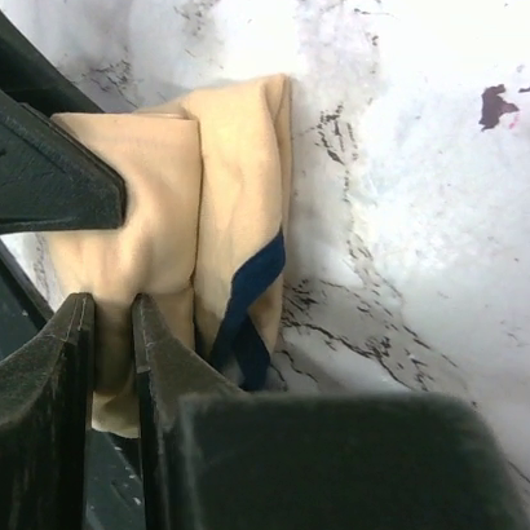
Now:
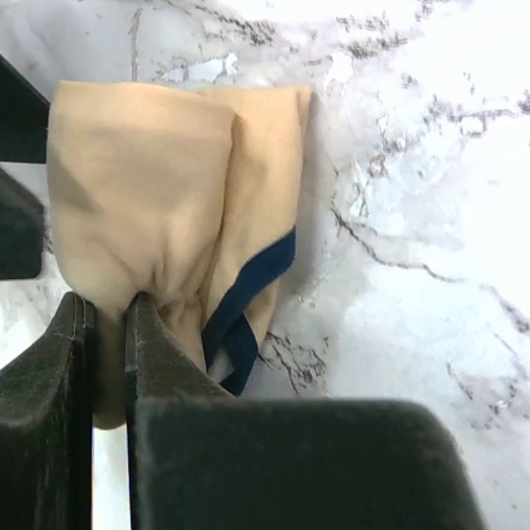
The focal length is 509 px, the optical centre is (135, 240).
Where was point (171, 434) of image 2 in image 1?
on the gripper
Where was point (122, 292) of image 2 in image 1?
moved
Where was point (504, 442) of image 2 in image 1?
[208, 30]
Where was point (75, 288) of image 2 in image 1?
moved
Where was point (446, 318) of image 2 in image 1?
out of view
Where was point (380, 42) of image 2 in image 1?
out of view
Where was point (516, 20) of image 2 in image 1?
out of view
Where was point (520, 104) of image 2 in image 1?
out of view
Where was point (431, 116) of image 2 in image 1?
out of view
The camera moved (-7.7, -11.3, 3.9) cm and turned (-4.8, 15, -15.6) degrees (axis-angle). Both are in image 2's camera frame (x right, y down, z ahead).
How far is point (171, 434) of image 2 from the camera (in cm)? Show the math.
In image 1: it moves with the camera, so can't triangulate
Depth by eye ≈ 3.2 cm
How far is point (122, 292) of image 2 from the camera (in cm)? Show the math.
In image 1: it moved, so can't triangulate
Depth by eye ≈ 12.9 cm
